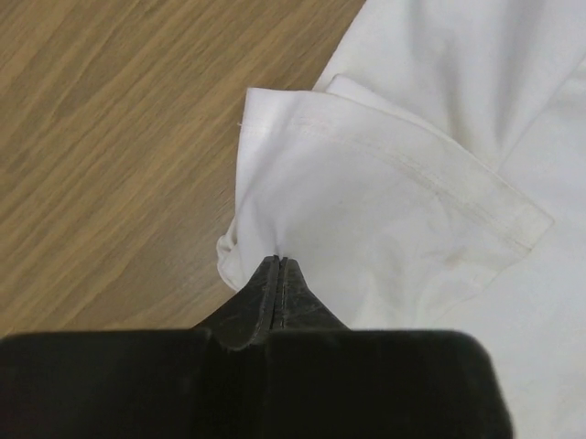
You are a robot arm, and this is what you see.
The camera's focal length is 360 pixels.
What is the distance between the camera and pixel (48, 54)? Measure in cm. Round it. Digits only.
18

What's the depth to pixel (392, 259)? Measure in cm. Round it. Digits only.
17

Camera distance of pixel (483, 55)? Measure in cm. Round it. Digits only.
16

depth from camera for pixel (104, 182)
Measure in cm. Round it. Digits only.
19

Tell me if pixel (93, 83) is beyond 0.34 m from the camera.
no

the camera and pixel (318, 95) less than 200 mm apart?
yes

